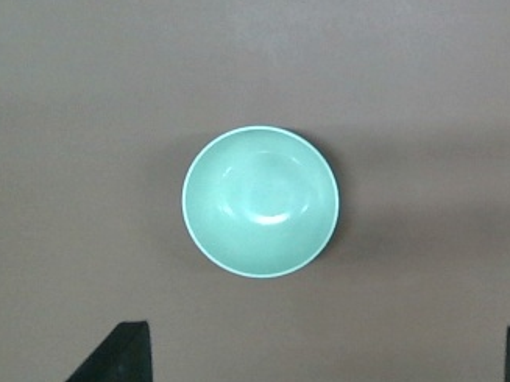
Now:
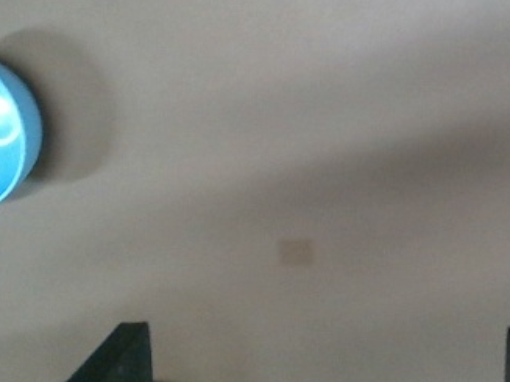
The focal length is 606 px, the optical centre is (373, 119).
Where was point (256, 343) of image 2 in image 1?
out of view
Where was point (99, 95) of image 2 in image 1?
out of view
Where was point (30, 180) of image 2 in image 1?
out of view
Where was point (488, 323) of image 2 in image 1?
[110, 263]
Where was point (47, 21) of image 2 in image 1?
out of view
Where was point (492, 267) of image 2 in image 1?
[121, 213]
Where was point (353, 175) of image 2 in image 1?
[17, 106]
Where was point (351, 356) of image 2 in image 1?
out of view
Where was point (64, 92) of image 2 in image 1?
out of view
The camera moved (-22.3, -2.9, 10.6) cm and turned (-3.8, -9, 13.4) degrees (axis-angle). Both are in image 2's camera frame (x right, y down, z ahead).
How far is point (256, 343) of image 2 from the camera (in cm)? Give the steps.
In image 1: out of view, so can't triangulate
Estimated depth ~ 54.1 cm
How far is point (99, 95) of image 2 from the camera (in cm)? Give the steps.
In image 1: out of view, so can't triangulate
Estimated depth ~ 50.9 cm
